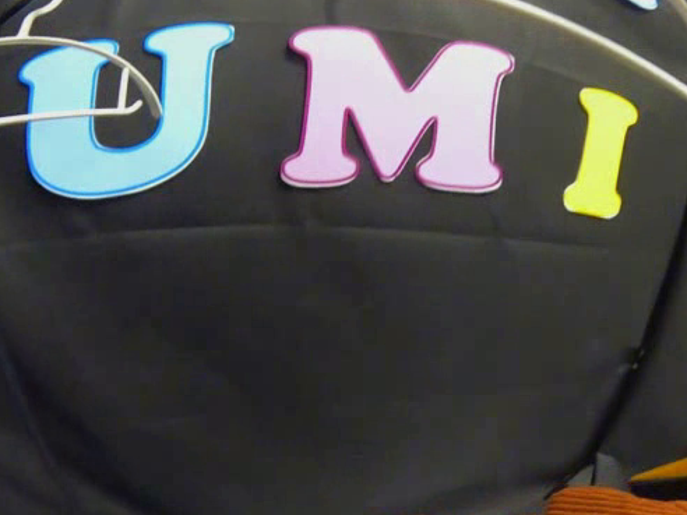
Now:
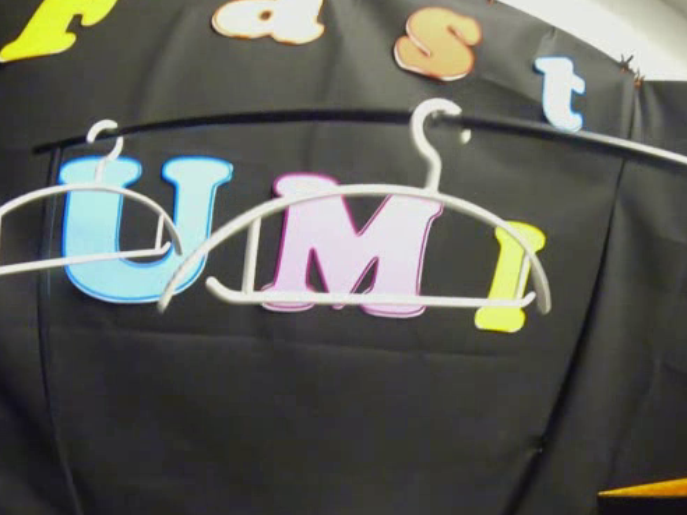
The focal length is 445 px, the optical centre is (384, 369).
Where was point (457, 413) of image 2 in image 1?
[544, 321]
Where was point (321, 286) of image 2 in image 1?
[364, 155]
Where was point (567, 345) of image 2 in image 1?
[666, 244]
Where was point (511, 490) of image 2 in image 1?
[600, 413]
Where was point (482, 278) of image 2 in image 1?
[569, 150]
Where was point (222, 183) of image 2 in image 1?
[223, 45]
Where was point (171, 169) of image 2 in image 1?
[155, 40]
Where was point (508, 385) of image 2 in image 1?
[600, 288]
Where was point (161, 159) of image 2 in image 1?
[142, 33]
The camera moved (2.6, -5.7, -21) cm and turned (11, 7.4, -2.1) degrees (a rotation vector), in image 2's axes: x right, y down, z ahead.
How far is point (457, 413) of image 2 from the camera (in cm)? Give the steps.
In image 1: (544, 321)
Lens distortion: too large to triangulate
Depth ≈ 105.8 cm
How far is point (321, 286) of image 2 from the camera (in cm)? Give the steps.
In image 1: (364, 155)
Lens distortion: too large to triangulate
Depth ≈ 84.6 cm
